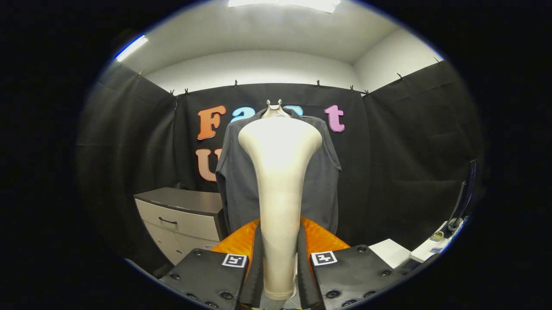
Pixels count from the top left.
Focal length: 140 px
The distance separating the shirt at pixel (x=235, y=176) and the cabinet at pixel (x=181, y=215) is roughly 332 mm.
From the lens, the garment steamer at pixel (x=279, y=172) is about 120 mm away.
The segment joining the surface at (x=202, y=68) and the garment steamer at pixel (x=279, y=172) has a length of 2105 mm.
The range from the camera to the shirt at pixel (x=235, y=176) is 511 mm.
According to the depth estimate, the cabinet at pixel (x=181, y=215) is 459 mm from the camera.
